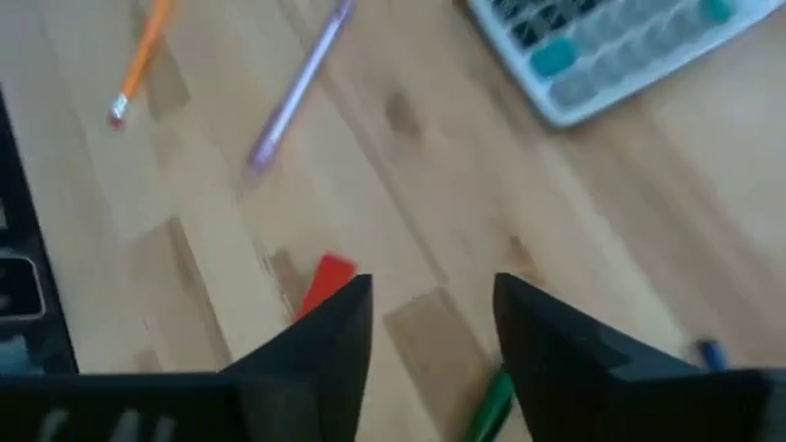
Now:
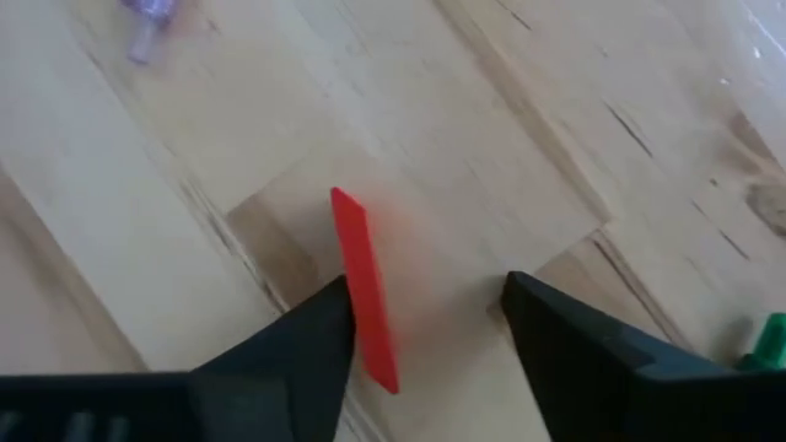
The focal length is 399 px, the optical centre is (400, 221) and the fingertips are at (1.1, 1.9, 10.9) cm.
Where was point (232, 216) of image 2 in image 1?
[273, 258]
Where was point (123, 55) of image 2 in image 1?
[242, 181]
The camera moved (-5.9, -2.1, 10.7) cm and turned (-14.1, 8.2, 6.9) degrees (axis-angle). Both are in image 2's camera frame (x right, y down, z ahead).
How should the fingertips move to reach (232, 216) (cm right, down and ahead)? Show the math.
Same point in image 1: (273, 258)
Lens distortion: small
With the camera's turn undone = (273, 258) rotated by (14.1, -8.2, -6.9) degrees = (206, 178)
Disparity in y = 178 - 216 = -38 px
Pixels from centre = 178 - 221 = -43 px
Depth = (focal length * move down - pixels from centre * move ahead) / disparity = (399 * (-2.1) - (-43) * 10.7) / (-38) = (-837.9 - (-460.1)) / (-38) = -377.8 / (-38) = 9.9 cm
Right of the camera = (x - centre x) * depth / focal length = (232 - 400) * 9.9 / 399 = -4.2 cm
Down from the camera = (y - centre y) * depth / focal length = (216 - 221) * 9.9 / 399 = -0.1 cm
From the fingertips = (right, down, depth) - fingertips = (-4.2, -0.1, 9.9) - (1.1, 1.9, 10.9) = (-5.3, -2.0, -1.0) cm
Is that point where the fingertips would close? no
